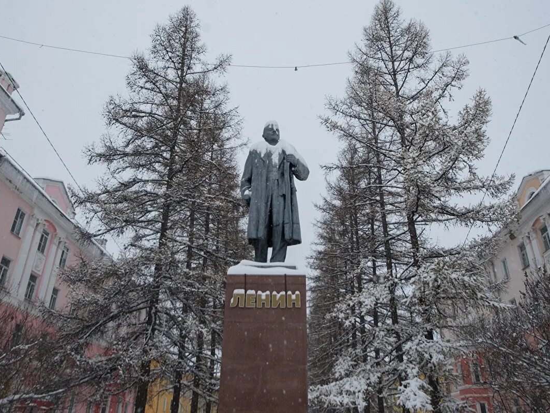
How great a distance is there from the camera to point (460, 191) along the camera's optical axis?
10.8 m

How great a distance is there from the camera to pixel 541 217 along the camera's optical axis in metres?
19.1

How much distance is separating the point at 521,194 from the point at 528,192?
21.1 inches

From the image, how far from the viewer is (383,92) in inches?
467

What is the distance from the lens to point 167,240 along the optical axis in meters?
11.7

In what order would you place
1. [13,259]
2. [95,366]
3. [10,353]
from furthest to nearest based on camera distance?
[13,259]
[95,366]
[10,353]

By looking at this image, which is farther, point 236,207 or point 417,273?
point 236,207

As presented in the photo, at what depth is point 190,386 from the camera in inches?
468

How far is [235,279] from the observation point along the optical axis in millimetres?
5254

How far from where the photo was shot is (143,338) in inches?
420

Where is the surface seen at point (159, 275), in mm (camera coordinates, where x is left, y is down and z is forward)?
(2879, 1721, 10999)

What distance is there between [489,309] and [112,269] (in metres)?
8.85

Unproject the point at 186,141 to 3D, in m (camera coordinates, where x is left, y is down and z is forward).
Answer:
(2.57, -1.90, 12.79)

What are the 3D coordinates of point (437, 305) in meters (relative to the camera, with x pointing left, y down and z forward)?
(-3.52, 2.14, 9.49)

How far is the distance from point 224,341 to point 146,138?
9.87 m

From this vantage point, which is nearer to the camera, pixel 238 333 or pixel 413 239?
pixel 238 333

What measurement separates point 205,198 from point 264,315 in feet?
24.6

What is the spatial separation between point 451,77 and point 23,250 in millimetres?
17592

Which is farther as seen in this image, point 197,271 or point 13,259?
point 13,259

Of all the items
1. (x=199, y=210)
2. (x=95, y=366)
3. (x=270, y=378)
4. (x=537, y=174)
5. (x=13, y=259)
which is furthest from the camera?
(x=537, y=174)

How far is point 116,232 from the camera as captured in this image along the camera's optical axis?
12.0 metres

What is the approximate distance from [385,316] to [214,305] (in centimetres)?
490

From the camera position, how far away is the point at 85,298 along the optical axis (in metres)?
11.2
